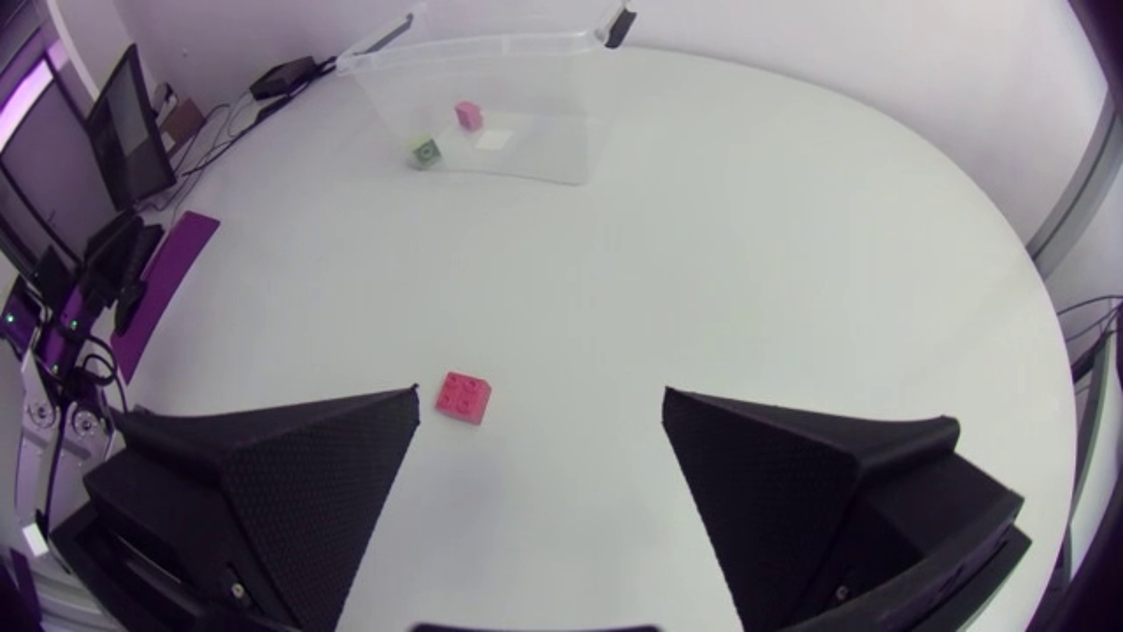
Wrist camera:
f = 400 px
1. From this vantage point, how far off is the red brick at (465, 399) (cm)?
27.9
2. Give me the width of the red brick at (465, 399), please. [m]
0.037
